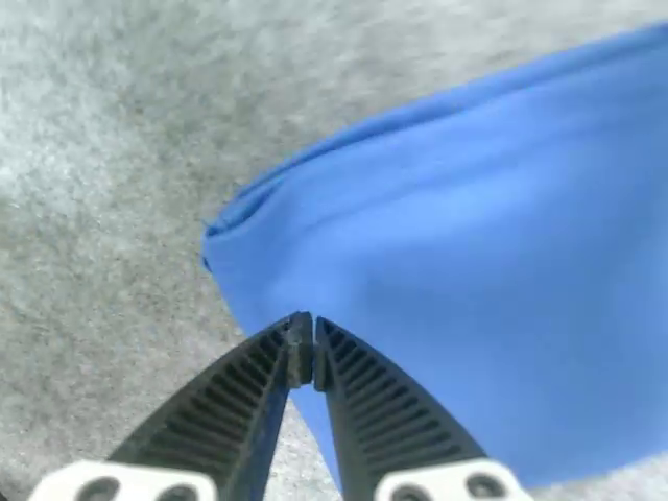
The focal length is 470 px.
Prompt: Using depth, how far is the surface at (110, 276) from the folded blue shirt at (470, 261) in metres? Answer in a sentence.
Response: That's roughly 0.136 metres.

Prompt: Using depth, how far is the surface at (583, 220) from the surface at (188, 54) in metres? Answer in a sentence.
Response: That's roughly 0.144 metres.

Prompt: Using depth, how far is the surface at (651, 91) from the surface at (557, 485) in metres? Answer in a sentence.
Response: That's roughly 0.188 metres.

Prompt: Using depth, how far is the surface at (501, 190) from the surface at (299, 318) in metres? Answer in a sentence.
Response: That's roughly 0.079 metres.

